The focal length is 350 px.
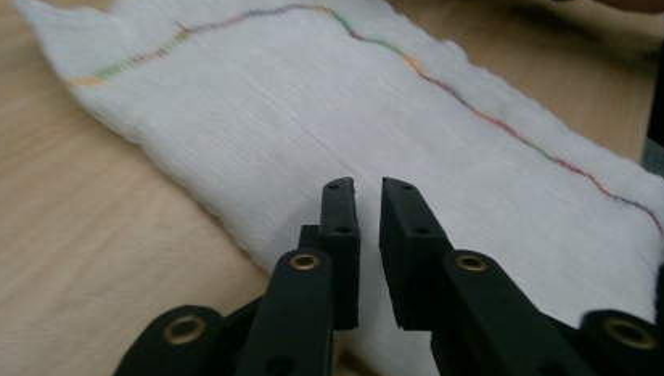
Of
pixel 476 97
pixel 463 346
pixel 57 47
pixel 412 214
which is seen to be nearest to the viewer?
pixel 463 346

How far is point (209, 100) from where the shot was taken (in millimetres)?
129

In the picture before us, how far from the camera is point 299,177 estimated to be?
110mm

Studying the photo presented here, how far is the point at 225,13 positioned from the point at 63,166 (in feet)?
0.296

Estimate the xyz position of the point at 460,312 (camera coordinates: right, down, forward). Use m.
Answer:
(0.021, 0.020, 0.057)

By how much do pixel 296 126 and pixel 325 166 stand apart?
19 mm

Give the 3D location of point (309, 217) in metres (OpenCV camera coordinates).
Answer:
(-0.007, 0.009, 0.105)

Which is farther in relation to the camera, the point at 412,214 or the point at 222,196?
the point at 222,196

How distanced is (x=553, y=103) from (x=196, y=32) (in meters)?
0.181

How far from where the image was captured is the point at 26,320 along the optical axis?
0.090 m

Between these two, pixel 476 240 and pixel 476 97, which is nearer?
pixel 476 240

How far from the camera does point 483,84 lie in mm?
174

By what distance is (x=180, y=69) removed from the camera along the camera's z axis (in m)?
0.127

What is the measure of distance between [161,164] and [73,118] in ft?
0.126

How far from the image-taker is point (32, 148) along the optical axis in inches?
4.46

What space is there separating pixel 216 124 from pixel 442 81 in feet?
0.355

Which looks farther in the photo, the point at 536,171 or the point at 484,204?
the point at 536,171

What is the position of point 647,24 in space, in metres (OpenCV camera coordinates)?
(0.234, -0.121, 0.258)

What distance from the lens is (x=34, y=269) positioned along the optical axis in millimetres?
96

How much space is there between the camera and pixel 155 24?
0.133 meters

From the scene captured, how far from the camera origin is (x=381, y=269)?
0.328 ft

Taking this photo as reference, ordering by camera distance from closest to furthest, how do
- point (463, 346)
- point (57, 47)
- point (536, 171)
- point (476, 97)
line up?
point (463, 346), point (57, 47), point (536, 171), point (476, 97)

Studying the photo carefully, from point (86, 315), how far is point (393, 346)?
0.082 m
